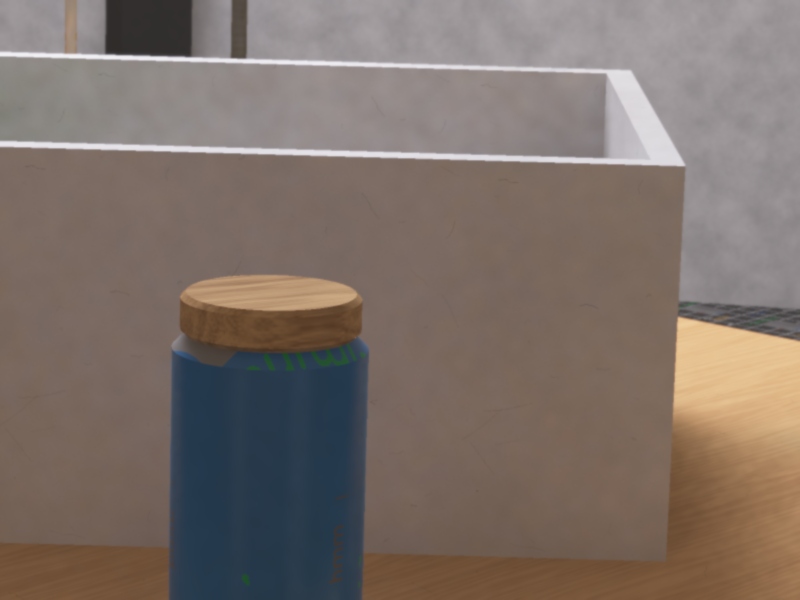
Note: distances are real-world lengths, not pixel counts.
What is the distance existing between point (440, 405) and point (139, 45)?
3.321 m

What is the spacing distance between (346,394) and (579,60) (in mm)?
3700

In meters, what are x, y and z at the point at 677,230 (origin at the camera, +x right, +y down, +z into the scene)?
(0.115, -0.029, 1.192)

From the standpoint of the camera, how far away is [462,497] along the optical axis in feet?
3.990

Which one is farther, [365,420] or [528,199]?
[528,199]

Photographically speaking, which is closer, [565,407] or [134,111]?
[565,407]

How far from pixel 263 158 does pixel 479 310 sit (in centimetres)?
11.0

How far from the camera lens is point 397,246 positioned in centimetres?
119.4

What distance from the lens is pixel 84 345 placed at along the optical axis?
120.3 cm

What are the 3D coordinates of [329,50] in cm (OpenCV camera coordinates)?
(-11.6, -41.1, 474.0)

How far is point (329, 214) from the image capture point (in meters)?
1.191

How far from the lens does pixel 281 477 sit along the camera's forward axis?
995 mm

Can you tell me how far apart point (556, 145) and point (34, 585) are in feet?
1.414

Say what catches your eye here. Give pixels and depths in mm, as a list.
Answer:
- jar [268,441]: 992 mm

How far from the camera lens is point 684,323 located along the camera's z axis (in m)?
1.684

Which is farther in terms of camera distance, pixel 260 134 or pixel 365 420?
pixel 260 134

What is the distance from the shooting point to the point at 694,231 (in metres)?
4.686

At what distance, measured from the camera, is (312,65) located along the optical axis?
1.466 metres
